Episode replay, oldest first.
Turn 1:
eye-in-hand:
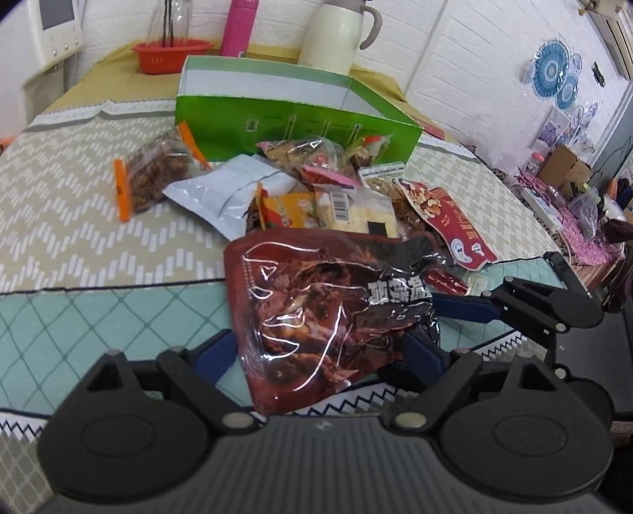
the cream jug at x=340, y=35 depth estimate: 0.529 metres
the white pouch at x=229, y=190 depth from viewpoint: 0.199 metres
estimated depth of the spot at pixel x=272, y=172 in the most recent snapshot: 0.230 metres
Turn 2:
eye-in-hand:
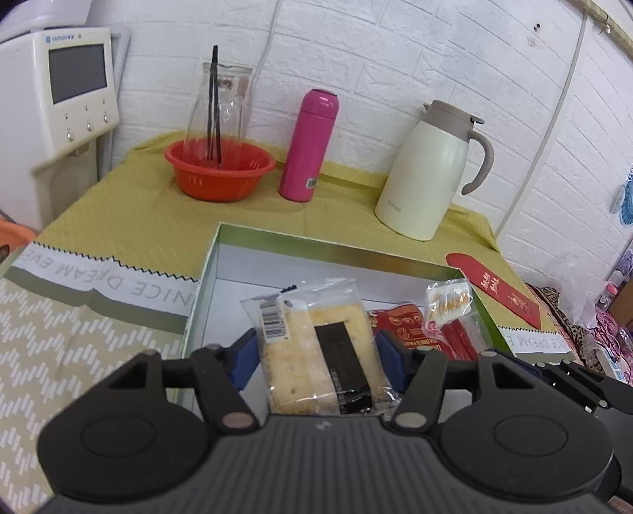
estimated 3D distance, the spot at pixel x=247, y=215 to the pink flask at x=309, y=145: 0.159 metres
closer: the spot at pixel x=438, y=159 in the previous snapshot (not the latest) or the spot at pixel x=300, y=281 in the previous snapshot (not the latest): The spot at pixel x=300, y=281 in the previous snapshot (not the latest)
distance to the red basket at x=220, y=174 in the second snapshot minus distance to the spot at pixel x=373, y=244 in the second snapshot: -0.105 metres
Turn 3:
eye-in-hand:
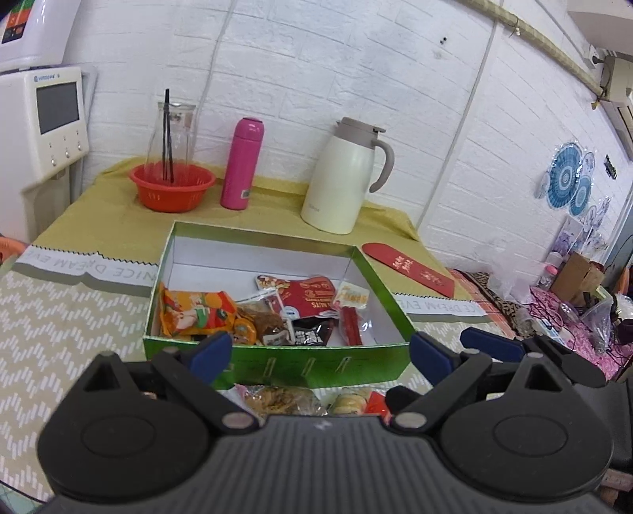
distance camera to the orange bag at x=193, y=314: 0.268 metres
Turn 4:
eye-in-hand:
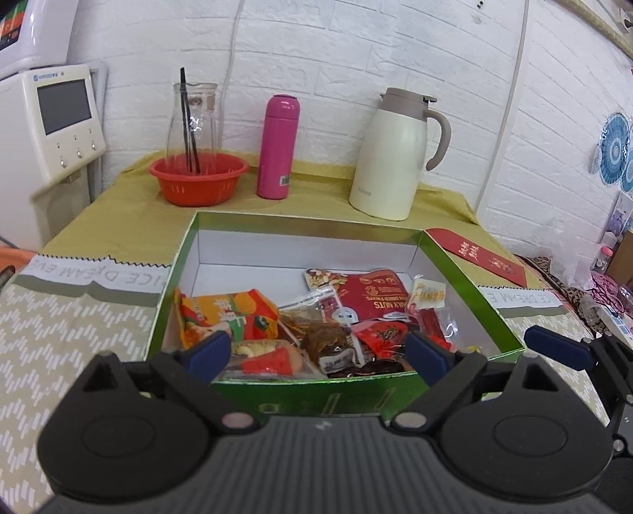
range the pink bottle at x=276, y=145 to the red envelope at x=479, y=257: 0.432 metres
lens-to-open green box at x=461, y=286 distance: 0.292 metres
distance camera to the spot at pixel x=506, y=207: 0.751 metres
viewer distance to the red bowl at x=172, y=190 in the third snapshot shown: 0.467 metres
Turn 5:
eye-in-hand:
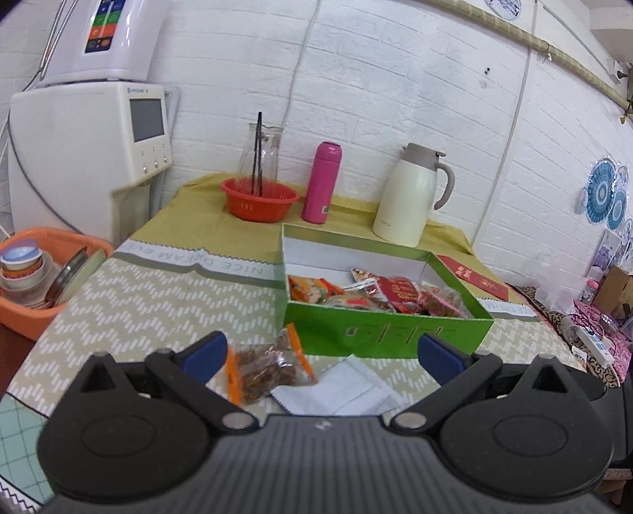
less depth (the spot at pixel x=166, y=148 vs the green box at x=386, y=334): The green box at x=386, y=334
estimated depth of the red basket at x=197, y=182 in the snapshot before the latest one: 0.424 metres
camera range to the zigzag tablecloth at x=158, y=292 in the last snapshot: 0.334 metres
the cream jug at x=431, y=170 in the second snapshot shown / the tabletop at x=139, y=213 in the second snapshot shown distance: 0.472 metres
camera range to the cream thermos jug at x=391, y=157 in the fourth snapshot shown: 0.521 metres
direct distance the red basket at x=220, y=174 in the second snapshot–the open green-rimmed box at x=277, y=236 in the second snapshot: 0.170 metres
